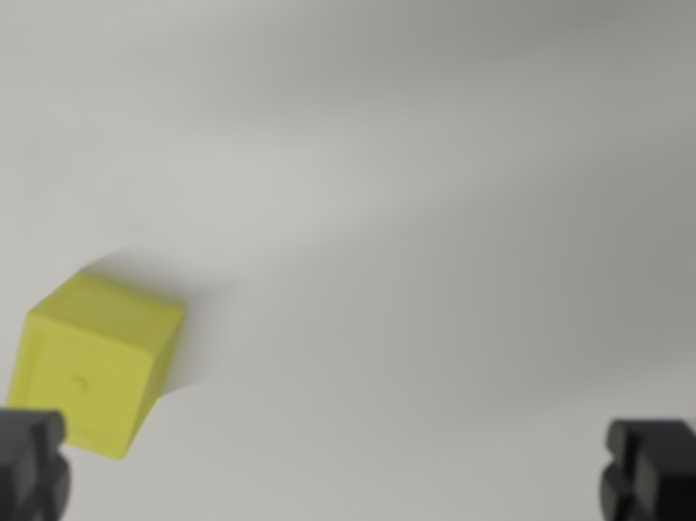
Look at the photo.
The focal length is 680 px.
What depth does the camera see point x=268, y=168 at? approximately 314 millimetres
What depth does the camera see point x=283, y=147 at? approximately 311 millimetres
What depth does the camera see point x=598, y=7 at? approximately 290 millimetres
